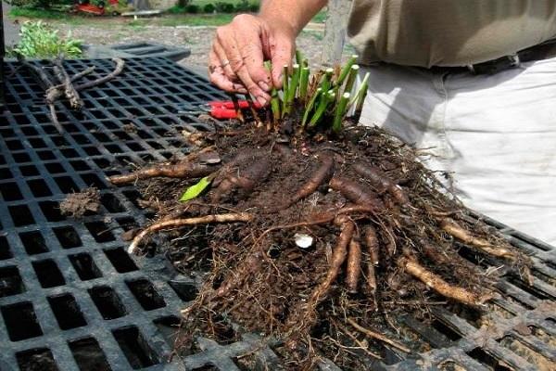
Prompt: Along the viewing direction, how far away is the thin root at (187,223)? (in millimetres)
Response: Roughly 882 mm

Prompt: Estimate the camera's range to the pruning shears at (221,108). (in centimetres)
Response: Roughly 123.1 cm

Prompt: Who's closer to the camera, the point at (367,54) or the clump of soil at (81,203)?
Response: The clump of soil at (81,203)

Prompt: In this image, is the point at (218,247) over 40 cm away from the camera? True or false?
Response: True

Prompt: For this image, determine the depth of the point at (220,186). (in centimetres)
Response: Roughly 91.2 cm

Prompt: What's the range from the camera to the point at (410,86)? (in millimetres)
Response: Roughly 1150 mm

